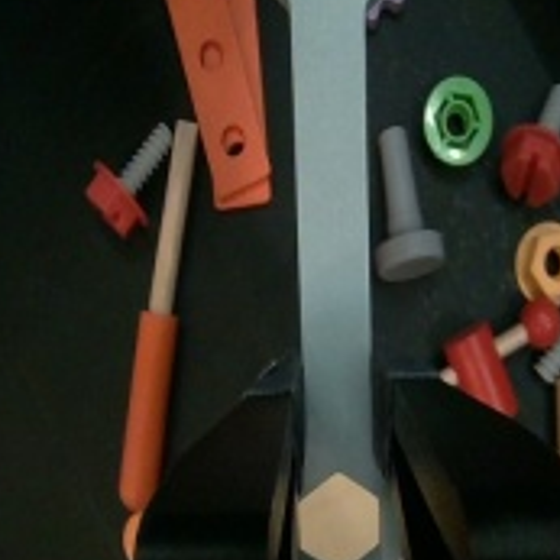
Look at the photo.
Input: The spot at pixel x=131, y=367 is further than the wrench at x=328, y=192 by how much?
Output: 0.154 meters
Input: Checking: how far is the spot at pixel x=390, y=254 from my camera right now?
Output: 0.236 meters
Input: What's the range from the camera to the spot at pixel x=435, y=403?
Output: 0.101 meters
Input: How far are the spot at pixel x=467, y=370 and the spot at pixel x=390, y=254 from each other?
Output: 0.057 meters
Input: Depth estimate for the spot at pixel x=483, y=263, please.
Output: 0.257 meters
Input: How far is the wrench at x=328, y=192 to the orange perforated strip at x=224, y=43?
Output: 0.163 meters
